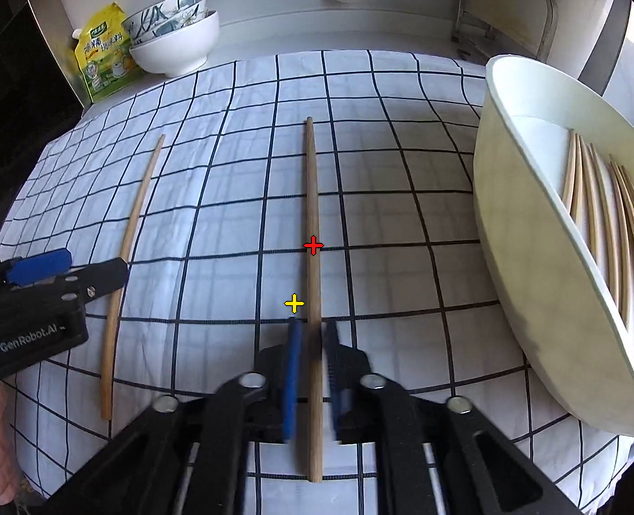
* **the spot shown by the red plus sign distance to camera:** 0.15 m
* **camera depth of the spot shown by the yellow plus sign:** 0.14 m
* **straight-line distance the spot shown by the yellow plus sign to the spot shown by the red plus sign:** 0.03 m
